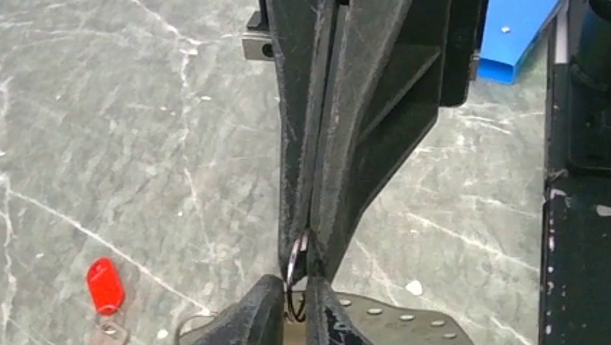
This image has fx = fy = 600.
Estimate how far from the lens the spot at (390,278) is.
37.1 centimetres
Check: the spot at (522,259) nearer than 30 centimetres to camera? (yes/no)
No
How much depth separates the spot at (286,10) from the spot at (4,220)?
32.8 centimetres
